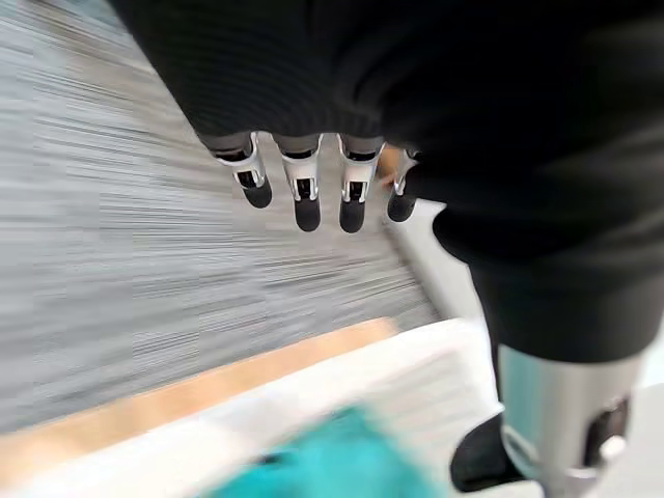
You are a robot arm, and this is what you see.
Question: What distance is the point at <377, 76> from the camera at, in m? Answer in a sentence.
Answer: The z-distance from the camera to the point at <377, 76> is 0.055 m.

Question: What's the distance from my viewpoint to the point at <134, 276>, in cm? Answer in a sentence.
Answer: The range from the camera to the point at <134, 276> is 57.8 cm.

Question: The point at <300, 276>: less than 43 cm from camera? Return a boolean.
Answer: False

